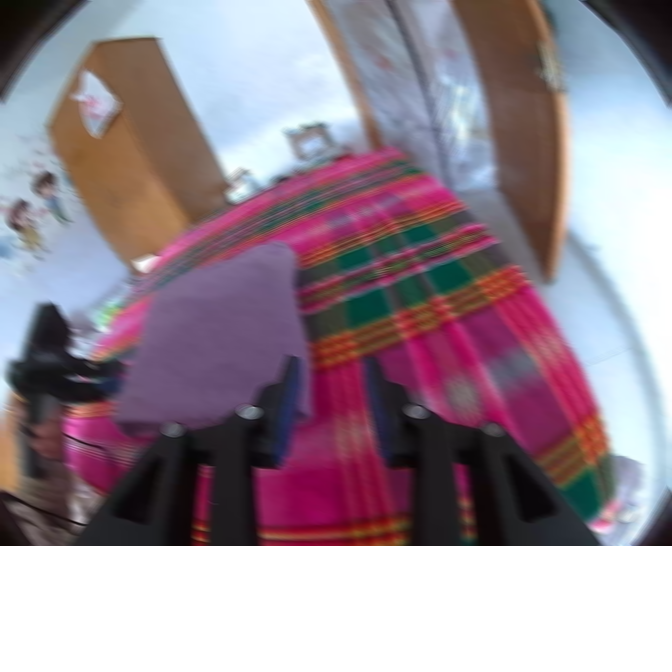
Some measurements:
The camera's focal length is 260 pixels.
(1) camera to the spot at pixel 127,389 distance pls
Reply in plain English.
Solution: Close to 19.2 cm.
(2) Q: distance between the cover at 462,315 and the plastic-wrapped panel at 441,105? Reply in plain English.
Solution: About 177.7 cm apart.
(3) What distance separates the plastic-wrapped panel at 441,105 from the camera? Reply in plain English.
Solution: Maybe 125.0 cm.
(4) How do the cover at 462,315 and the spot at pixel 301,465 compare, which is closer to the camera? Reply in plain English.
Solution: That would be the spot at pixel 301,465.
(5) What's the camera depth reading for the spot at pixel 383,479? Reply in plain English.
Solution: Close to 11.0 cm.
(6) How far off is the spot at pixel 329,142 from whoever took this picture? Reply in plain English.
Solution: It's about 122.8 cm away.
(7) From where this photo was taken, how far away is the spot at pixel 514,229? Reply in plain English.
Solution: About 116.7 cm.
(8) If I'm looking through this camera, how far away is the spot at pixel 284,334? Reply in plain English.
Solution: The camera is 19.8 cm from the spot at pixel 284,334.
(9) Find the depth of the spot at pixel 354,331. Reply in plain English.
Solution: It's roughly 19.5 cm from the lens.
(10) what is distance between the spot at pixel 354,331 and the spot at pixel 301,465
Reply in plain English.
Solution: I get 10.5 cm.
